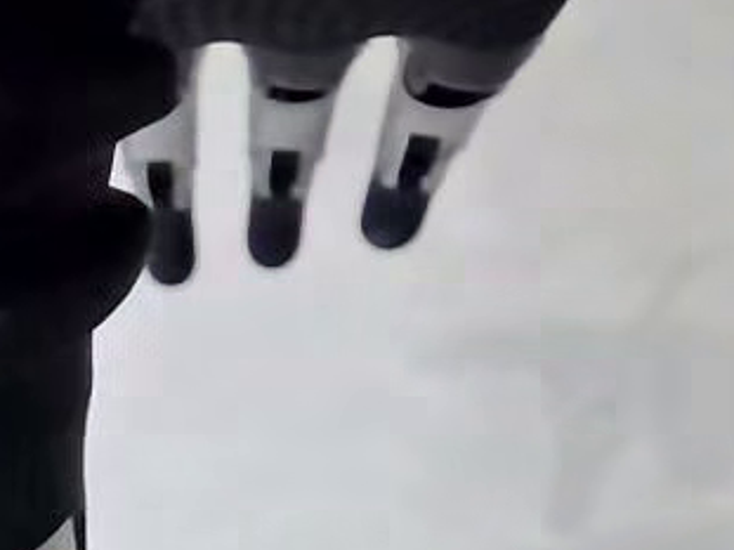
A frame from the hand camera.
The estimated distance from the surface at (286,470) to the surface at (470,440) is 12.2 centimeters.
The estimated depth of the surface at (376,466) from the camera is 44.1 centimeters.
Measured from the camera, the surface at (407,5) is 9.5 centimeters away.
